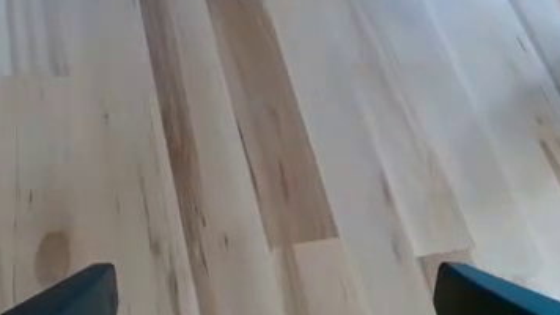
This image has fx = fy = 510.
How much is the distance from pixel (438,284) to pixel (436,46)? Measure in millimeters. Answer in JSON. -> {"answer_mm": 319}
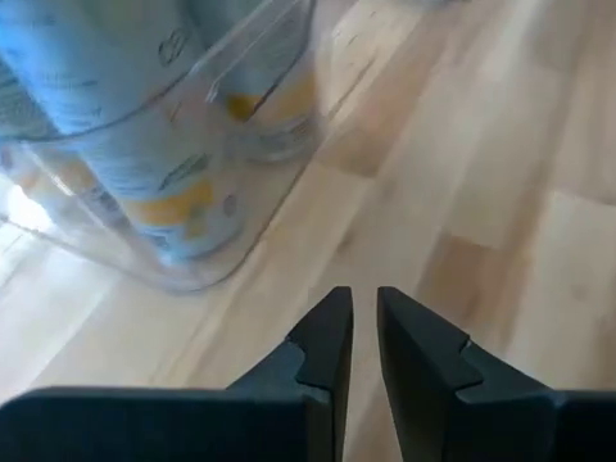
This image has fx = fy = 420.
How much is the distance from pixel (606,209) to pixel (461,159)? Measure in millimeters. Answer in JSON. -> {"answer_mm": 76}
